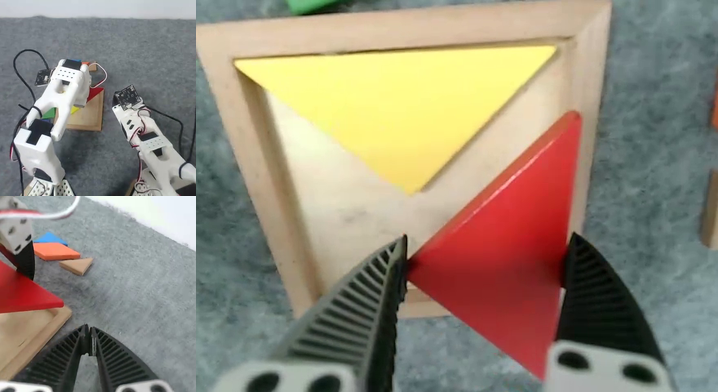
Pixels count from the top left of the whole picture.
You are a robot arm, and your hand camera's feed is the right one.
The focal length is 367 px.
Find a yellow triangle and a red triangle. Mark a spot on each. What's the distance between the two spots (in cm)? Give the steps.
Yellow triangle: pixel (400, 98), depth ~ 12.1 cm
Red triangle: pixel (506, 278), depth ~ 12.2 cm
Gap in the image plane ~ 6.9 cm
Depth gap = 12.2 - 12.1 = 0.1 cm
Total distance = sqrt(gap in the image plane**2 + depth gap**2) = sqrt(6.9**2 + 0.1**2) = 6.9 cm
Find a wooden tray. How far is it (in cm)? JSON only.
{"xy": [241, 130], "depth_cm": 12.3}
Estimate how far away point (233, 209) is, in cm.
14.6
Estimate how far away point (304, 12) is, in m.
0.111
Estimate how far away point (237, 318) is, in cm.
17.4
